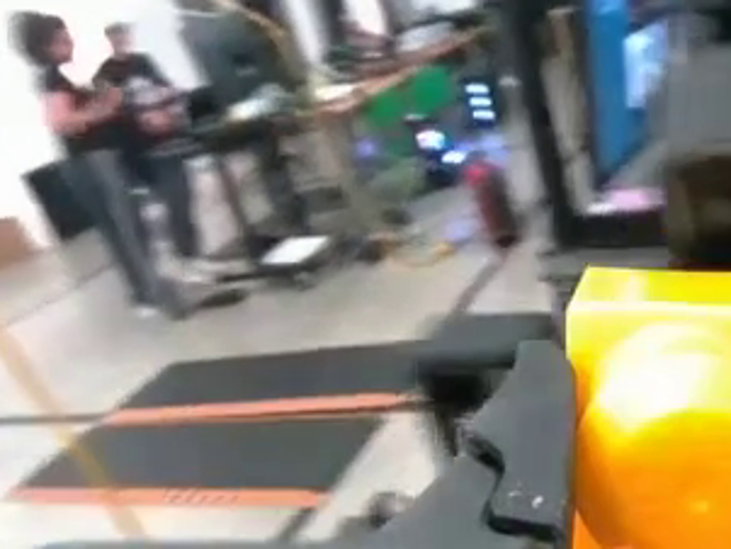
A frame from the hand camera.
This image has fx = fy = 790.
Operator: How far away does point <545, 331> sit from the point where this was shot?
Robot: 19cm.
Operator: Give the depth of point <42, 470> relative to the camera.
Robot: 332cm.
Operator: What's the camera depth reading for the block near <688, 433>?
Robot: 9cm.
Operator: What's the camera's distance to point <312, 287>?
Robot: 428cm.
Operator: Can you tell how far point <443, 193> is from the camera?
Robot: 505cm.
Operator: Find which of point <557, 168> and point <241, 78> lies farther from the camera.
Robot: Point <241, 78>.
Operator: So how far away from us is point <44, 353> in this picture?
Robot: 459cm.
